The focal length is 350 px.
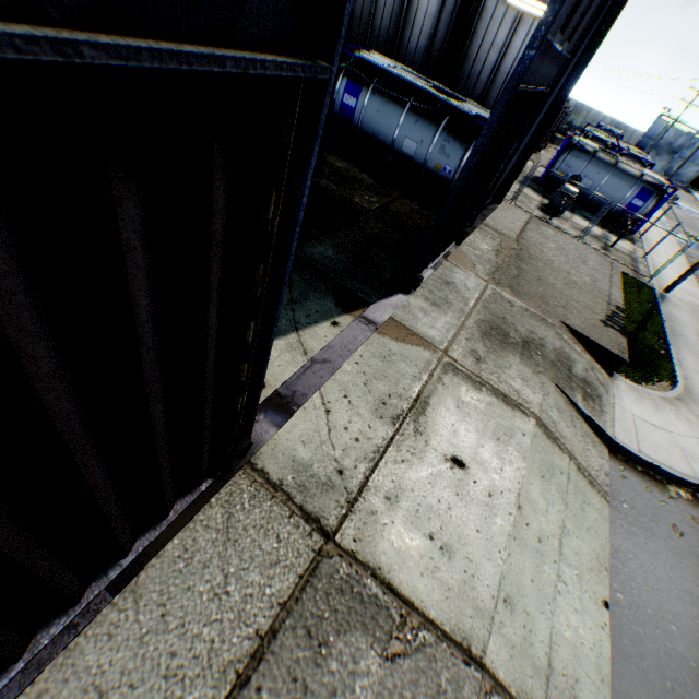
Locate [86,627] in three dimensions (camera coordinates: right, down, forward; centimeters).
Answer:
(-247, 262, 329)

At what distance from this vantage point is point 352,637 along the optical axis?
3.87 metres

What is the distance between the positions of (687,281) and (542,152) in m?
20.0

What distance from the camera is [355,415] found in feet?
19.2

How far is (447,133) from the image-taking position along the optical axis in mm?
12500

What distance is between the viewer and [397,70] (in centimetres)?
1329

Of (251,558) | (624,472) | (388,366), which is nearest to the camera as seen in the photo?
(251,558)

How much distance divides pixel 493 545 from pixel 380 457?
2019mm

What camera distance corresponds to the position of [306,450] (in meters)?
5.15

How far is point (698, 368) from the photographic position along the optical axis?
40.5 ft

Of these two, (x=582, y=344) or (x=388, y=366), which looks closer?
(x=388, y=366)

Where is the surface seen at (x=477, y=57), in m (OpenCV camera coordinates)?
(4.97, -11.30, 13.52)

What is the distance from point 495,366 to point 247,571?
20.8ft

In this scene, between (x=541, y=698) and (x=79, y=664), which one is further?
(x=541, y=698)

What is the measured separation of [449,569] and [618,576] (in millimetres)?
3898

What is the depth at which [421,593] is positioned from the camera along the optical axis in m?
4.37

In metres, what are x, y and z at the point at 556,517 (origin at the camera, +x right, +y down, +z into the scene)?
(3.60, 2.91, 6.07)

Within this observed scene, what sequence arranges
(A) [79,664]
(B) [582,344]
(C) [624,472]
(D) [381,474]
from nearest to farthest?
1. (A) [79,664]
2. (D) [381,474]
3. (C) [624,472]
4. (B) [582,344]

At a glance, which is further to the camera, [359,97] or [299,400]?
[359,97]

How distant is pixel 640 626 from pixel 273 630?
6103 millimetres

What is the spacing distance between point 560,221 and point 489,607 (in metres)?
20.6

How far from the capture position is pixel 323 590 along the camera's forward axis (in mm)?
4070

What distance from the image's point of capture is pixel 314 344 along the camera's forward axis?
6.62 m
